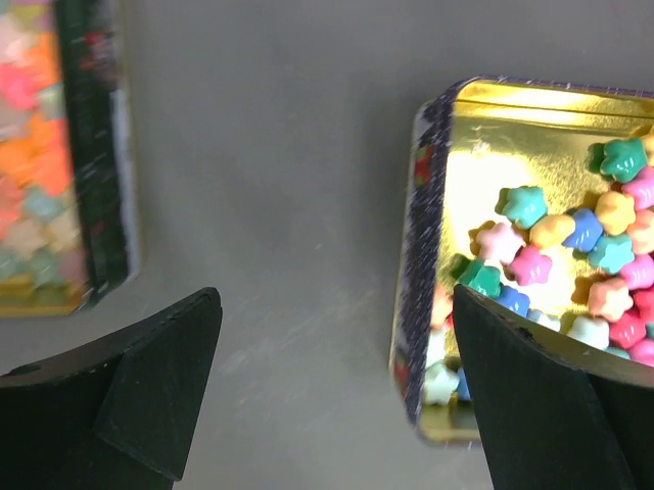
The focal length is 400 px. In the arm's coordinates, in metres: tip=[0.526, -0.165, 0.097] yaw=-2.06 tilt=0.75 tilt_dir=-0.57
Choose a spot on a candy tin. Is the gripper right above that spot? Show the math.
Candy tin: at (496, 135)
Where the gripper would land: (326, 261)
Error right in the image ≈ 0.093 m
Error up in the image ≈ 0.070 m
Image right, in the arm's axes = (cos(yaw), sin(yaw)) = (cos(-2.06), sin(-2.06)) = (-0.470, -0.883)
Image up, in the arm's axes = (-sin(yaw), cos(yaw)) = (0.883, -0.470)
Move = error right * image right + error up * image up = 0.093 * (-0.470, -0.883) + 0.070 * (0.883, -0.470) = (0.018, -0.115) m
Goal = tip + move = (0.526, -0.165) + (0.018, -0.115) = (0.544, -0.280) m
Distance to move = sqrt(0.018^2 + (-0.115)^2) = 0.116 m
Lined up (within 0.02 m)? 0.116 >= 0.02, so no
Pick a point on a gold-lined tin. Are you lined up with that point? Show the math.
Gold-lined tin: at (516, 133)
Where the gripper would land: (326, 261)
Error right in the image ≈ 0.104 m
Error up in the image ≈ 0.071 m
Image right, in the arm's axes = (cos(yaw), sin(yaw)) = (cos(-2.06), sin(-2.06)) = (-0.470, -0.883)
Image up, in the arm's axes = (-sin(yaw), cos(yaw)) = (0.883, -0.470)
Move = error right * image right + error up * image up = 0.104 * (-0.470, -0.883) + 0.071 * (0.883, -0.470) = (0.014, -0.125) m
Goal = tip + move = (0.526, -0.165) + (0.014, -0.125) = (0.540, -0.290) m
Distance to move = sqrt(0.014^2 + (-0.125)^2) = 0.126 m
Lined up (within 0.02 m)? 0.126 >= 0.02, so no
